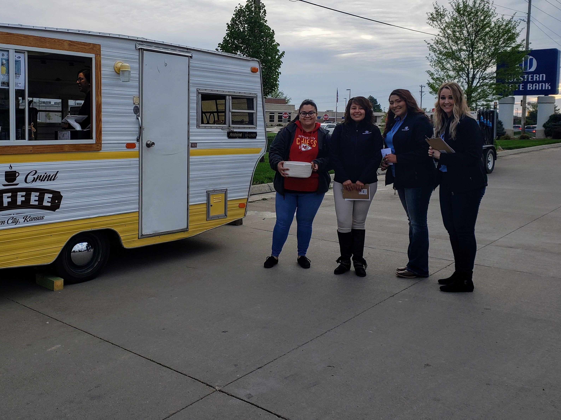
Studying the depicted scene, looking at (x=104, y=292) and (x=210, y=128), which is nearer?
(x=104, y=292)

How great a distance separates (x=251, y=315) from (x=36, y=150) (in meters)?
2.61

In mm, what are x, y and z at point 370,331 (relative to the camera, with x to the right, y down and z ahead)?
(763, 1030, 4586)

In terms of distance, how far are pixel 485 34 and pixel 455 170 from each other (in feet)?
68.2

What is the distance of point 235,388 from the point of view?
3596mm

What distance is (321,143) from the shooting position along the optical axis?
6352mm

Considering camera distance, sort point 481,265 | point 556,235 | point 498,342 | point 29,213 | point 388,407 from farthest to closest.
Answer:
point 556,235, point 481,265, point 29,213, point 498,342, point 388,407

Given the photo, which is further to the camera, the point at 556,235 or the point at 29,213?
the point at 556,235

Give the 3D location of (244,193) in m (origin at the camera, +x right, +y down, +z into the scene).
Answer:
(-0.50, -0.23, 7.54)

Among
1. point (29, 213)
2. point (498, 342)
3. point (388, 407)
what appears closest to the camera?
point (388, 407)

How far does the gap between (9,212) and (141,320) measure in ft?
5.46

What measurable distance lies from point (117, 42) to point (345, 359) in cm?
411

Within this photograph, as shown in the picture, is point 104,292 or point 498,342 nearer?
point 498,342

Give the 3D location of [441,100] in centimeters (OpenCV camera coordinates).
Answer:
(164, -112, 555)

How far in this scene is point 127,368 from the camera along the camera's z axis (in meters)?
3.87

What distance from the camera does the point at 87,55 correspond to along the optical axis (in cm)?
559

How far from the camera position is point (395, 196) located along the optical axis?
1281cm

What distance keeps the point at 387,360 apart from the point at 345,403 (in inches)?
28.5

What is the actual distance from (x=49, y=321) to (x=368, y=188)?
3.50m

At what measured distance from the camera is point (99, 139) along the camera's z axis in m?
5.75

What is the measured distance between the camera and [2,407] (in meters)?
3.34

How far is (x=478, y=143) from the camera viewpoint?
542 cm

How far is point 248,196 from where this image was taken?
312 inches
